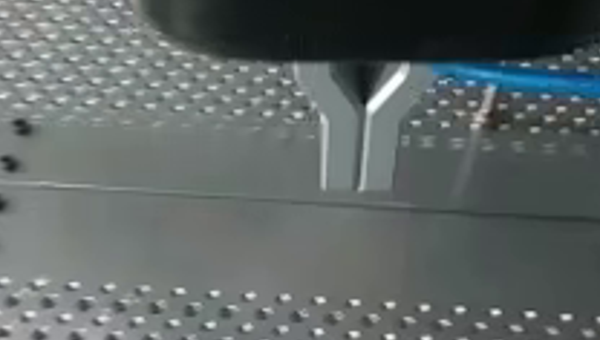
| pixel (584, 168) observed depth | 57.0 cm. |
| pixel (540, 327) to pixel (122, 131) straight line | 28.6 cm. |
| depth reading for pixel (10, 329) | 48.5 cm. |
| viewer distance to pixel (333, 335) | 48.9 cm. |
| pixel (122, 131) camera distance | 57.3 cm. |
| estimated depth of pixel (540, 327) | 49.9 cm. |
